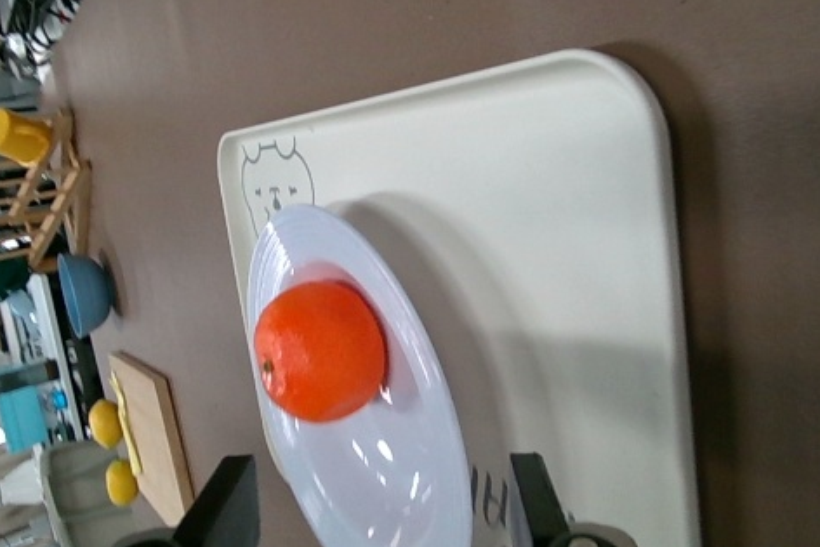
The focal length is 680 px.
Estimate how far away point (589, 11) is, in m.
0.22
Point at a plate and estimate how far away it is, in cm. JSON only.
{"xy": [377, 476], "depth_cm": 38.7}
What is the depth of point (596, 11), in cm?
22.2
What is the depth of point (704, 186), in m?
0.20
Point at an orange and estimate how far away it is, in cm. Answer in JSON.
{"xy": [320, 346], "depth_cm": 31.9}
